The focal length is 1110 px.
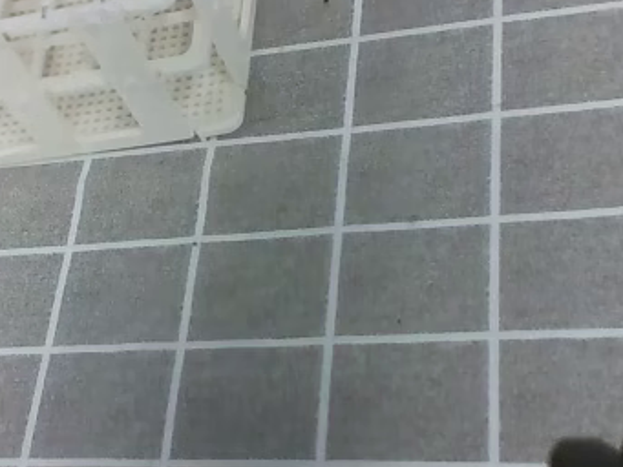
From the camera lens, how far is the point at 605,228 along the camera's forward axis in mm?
327

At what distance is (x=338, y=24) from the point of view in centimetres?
39.3

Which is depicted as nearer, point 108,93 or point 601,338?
point 601,338

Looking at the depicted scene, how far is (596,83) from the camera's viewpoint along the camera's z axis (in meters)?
0.353

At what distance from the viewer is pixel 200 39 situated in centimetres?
35.4

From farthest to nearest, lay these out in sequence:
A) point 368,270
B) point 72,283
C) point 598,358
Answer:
point 72,283, point 368,270, point 598,358

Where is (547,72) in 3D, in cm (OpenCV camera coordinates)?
(7.3, -5.0, 36.0)

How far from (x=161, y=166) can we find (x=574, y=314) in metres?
0.146

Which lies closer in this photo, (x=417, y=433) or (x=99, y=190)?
(x=417, y=433)

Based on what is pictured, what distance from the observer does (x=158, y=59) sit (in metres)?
0.361

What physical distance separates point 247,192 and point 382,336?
0.236ft

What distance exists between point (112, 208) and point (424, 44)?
118 mm

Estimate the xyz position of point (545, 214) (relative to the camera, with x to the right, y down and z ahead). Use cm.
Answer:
(6.7, -0.5, 33.4)

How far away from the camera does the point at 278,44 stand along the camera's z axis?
39.5cm

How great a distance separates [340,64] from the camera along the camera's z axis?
1.257 feet

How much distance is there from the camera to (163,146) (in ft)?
1.267

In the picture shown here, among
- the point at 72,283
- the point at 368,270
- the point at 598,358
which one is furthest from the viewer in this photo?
the point at 72,283

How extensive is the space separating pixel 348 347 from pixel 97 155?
0.410 ft

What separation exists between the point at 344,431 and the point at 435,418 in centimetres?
2.6

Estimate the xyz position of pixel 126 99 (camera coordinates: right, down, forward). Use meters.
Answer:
(-0.061, -0.044, 0.365)

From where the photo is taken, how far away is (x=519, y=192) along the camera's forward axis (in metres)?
0.340

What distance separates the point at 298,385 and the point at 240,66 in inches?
4.62

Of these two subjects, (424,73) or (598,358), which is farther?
(424,73)
